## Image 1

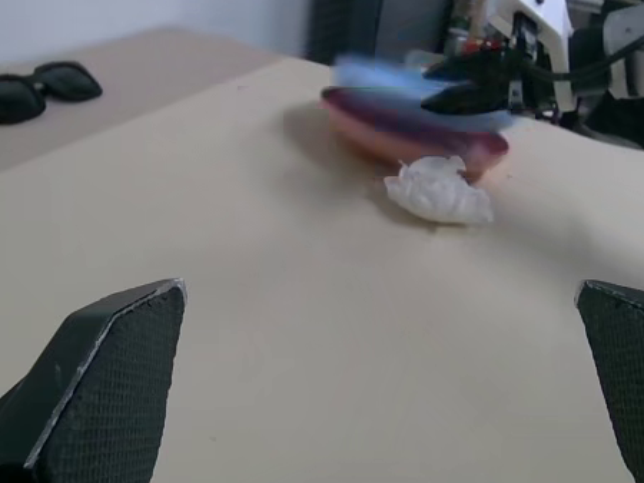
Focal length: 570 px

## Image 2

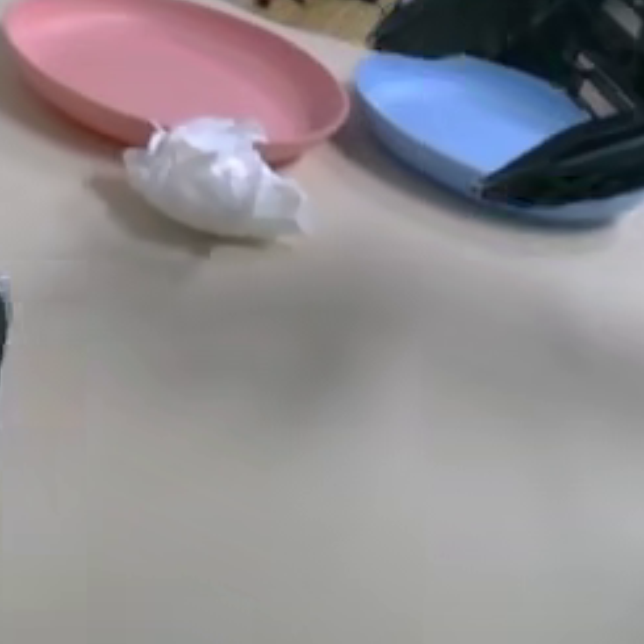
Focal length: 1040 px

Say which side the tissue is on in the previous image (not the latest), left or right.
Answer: right
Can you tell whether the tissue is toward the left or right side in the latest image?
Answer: left
